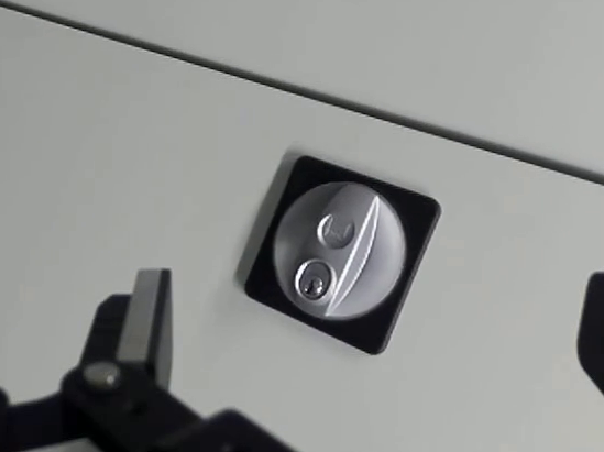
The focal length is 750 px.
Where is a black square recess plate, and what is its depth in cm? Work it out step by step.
Pixel: (364, 329)
Edges: (310, 326), (370, 177)
Size in the image = √((370 − 310)² + (326 − 177)²) = 161 px
Actual size ≈ 8.6 cm
Depth = focal length × actual size ÷ size in the image = 750 × 8.6 ÷ 161 = 40.1 cm
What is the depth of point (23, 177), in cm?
51.8
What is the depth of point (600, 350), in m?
0.158
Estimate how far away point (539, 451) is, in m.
0.347
